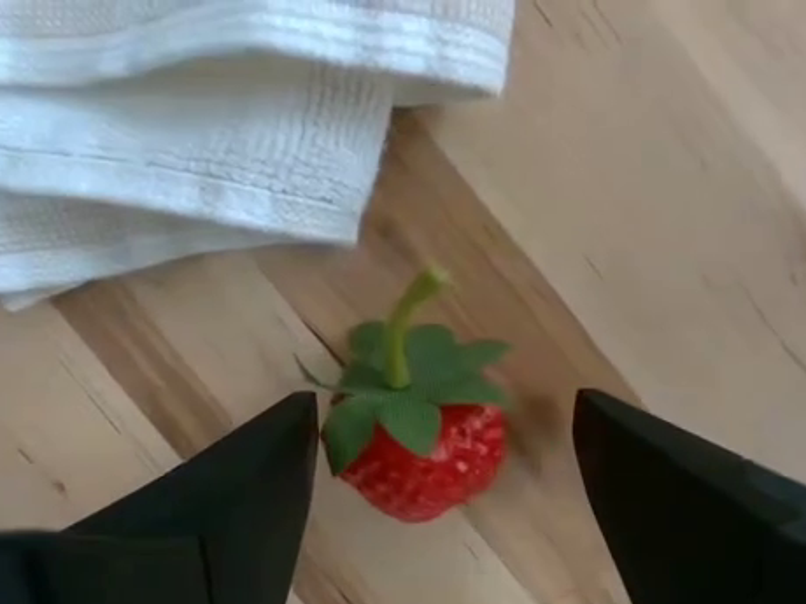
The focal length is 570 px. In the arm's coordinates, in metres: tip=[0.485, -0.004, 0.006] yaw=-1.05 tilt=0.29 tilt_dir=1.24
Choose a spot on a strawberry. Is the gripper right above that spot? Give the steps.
Strawberry: at (417, 445)
Where the gripper would land: (455, 411)
Gap right in the image ≈ -0.004 m
Gap up in the image ≈ 0.000 m
Image right, in the arm's axes = (cos(yaw), sin(yaw)) = (cos(-1.05), sin(-1.05)) = (0.498, -0.867)
Image up, in the arm's axes = (-sin(yaw), cos(yaw)) = (0.867, 0.498)
Move = gap right × image right + gap up × image up = -0.004 × (0.498, -0.867) + 0.000 × (0.867, 0.498) = (-0.002, 0.003) m
Goal = tip + move = (0.485, -0.004) + (-0.002, 0.003) = (0.483, -0.001) m
Distance to move = √((-0.002)² + 0.003²) = 0.004 m
Lined up (within 0.02 m)? 0.004 < 0.02, so yes
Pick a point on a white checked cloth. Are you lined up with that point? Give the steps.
White checked cloth: at (162, 121)
Where the gripper would land: (455, 411)
Gap right in the image ≈ -0.042 m
Gap up in the image ≈ 0.051 m
Image right, in the arm's axes = (cos(yaw), sin(yaw)) = (cos(-1.05), sin(-1.05)) = (0.498, -0.867)
Image up, in the arm's axes = (-sin(yaw), cos(yaw)) = (0.867, 0.498)
Move = gap right × image right + gap up × image up = -0.042 × (0.498, -0.867) + 0.051 × (0.867, 0.498) = (0.023, 0.062) m
Goal = tip + move = (0.485, -0.004) + (0.023, 0.062) = (0.508, 0.058) m
Distance to move = √(0.023² + 0.062²) = 0.066 m
Lined up (within 0.02 m)? 0.066 ≥ 0.02, so no
